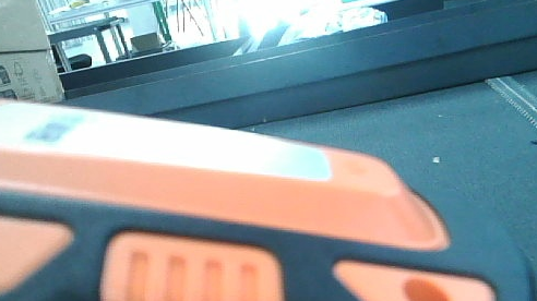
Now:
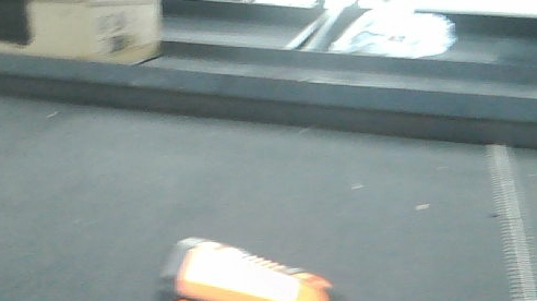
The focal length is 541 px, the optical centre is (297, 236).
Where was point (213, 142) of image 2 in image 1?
hidden
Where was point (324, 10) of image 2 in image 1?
[248, 38]
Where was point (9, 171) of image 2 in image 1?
out of view
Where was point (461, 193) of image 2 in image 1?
[480, 132]
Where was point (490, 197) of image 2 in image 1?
[521, 126]
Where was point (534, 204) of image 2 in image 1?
out of view
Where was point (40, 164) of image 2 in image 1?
out of view
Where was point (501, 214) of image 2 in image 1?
out of view
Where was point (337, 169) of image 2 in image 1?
hidden
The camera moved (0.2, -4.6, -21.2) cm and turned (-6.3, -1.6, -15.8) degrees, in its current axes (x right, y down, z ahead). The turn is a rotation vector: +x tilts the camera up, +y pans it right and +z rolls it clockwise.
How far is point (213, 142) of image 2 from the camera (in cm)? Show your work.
In image 1: hidden, so can't triangulate
Depth: about 84.4 cm
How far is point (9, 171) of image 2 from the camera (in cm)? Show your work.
In image 1: out of view, so can't triangulate
Depth: about 75.9 cm
